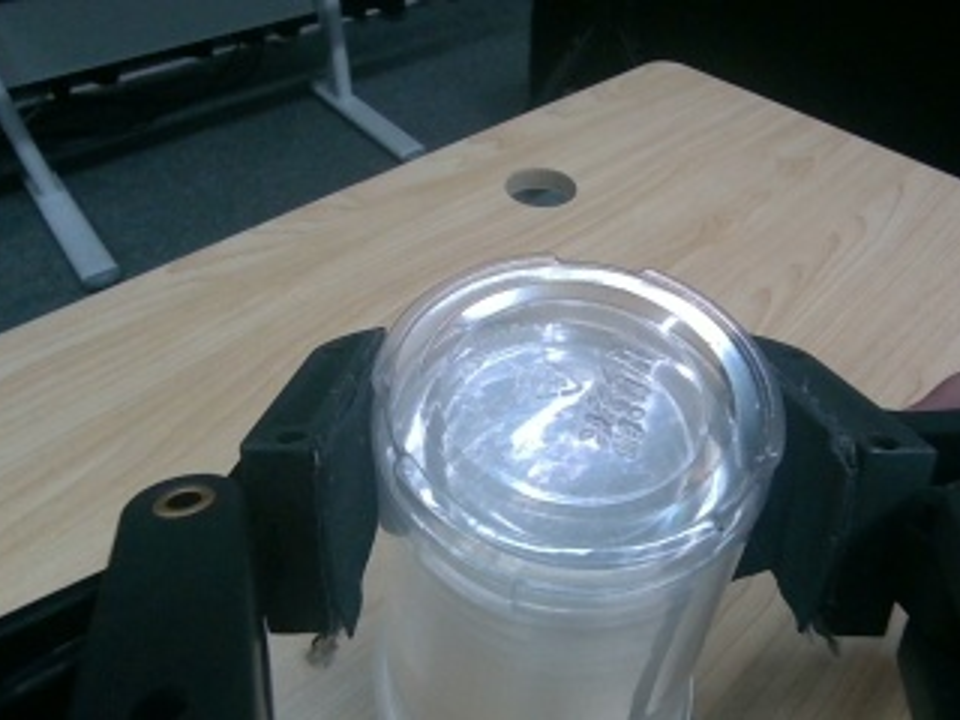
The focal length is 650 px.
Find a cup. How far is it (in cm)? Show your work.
Location: (577, 412)
Edge pixels: (382, 489), (766, 489)
Size in pixels = 766 - 382 = 384 px
Actual size ~ 4.9 cm
Depth = focal length * actual size / size in pixels = 650 * 4.9 / 384 = 8.3 cm
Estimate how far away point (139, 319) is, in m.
0.359
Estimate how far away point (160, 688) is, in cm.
4.7
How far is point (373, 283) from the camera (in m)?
0.384
